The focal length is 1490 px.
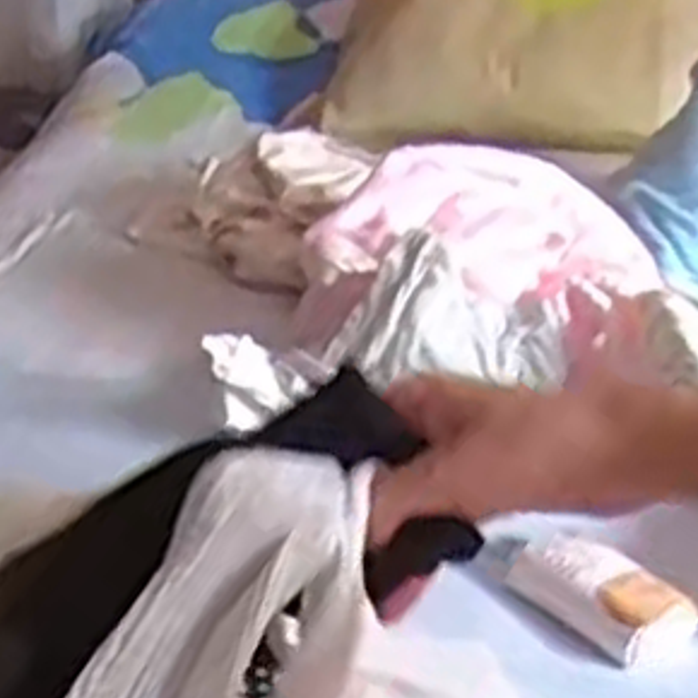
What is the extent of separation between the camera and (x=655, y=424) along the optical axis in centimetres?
49.5

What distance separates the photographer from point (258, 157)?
1164 millimetres

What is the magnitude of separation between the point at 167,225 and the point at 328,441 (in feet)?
2.166

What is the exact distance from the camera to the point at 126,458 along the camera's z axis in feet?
3.028

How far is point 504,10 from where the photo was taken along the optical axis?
143.9cm

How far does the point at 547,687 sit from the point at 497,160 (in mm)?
395

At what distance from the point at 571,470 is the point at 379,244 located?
45.0cm

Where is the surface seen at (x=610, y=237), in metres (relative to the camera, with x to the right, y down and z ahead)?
(0.177, -0.076, 1.015)

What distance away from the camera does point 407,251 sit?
0.930m

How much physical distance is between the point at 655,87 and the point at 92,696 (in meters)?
0.966

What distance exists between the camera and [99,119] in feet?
4.578

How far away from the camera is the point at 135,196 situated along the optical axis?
48.61 inches

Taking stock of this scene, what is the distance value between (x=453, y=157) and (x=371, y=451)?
47.6 centimetres

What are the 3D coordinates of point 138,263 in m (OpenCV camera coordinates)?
(-0.155, -0.062, 1.132)

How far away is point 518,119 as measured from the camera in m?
1.346

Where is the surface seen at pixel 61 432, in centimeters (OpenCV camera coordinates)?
(-17.8, 5.2, 94.6)

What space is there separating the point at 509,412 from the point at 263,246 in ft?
1.953

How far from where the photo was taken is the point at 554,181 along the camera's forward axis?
3.326 feet
